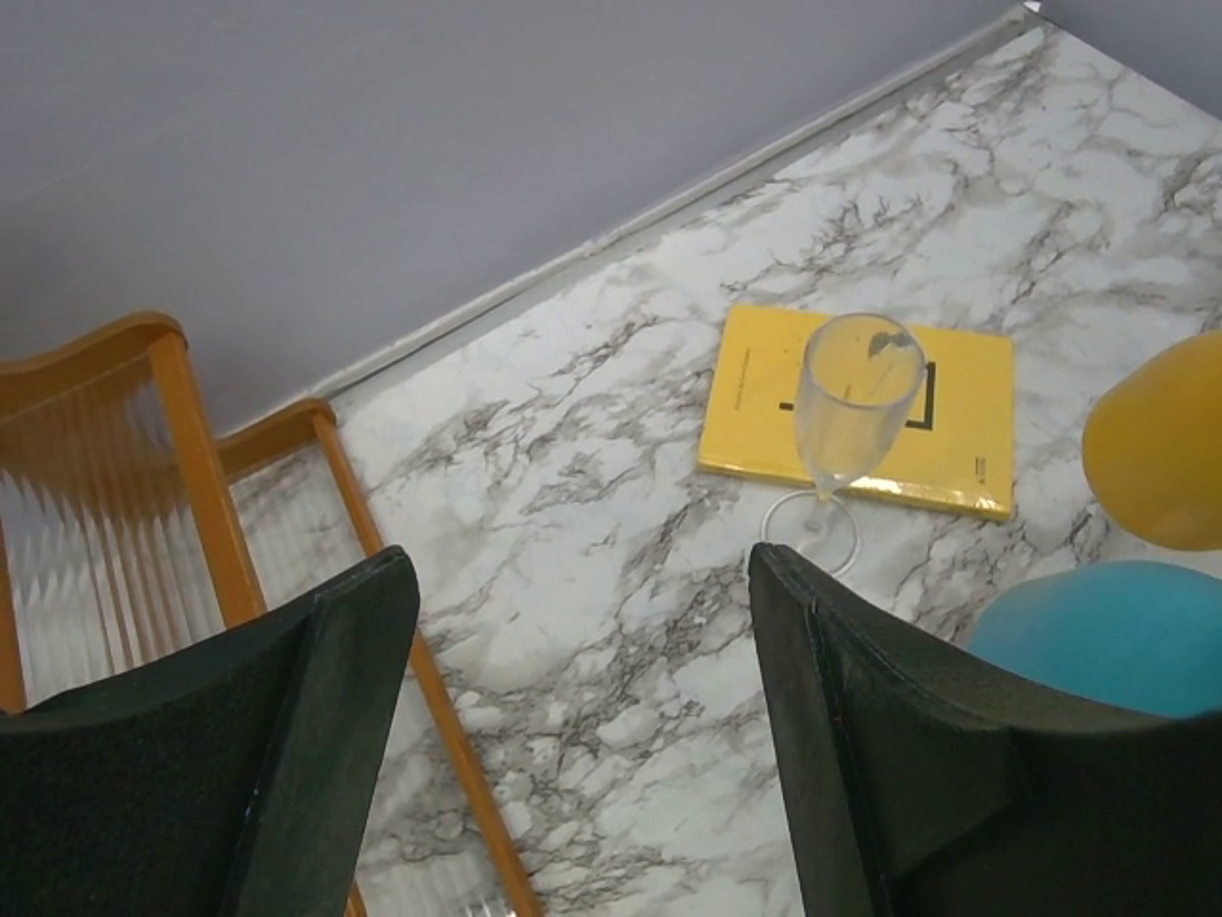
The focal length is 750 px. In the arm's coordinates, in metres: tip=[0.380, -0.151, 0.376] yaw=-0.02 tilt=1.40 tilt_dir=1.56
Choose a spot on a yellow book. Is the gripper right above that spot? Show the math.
Yellow book: at (948, 459)
Going straight down, the gripper lands at: (666, 791)
Offset right in the picture: about 0.208 m
Offset up in the picture: about 0.207 m
Picture right, in the arm's axes = (cos(yaw), sin(yaw)) = (cos(-0.02), sin(-0.02)) = (1.000, -0.020)
Picture up, in the arm's axes = (-sin(yaw), cos(yaw)) = (0.020, 1.000)
Move = offset right * picture right + offset up * picture up = 0.208 * (1.000, -0.020) + 0.207 * (0.020, 1.000) = (0.212, 0.203) m
Goal = tip + move = (0.380, -0.151) + (0.212, 0.203) = (0.592, 0.052) m
Length of the move = sqrt(0.212^2 + 0.203^2) = 0.294 m
Lined up (within 0.02 m)? 0.294 >= 0.02, so no
